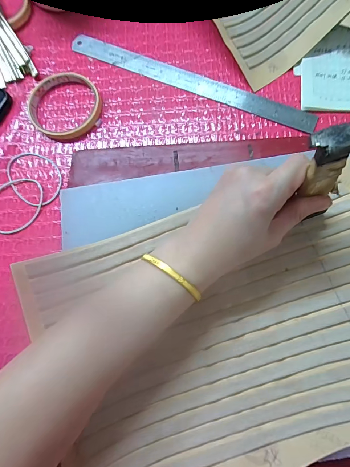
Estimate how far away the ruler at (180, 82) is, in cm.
32.7
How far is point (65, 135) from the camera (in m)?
0.317
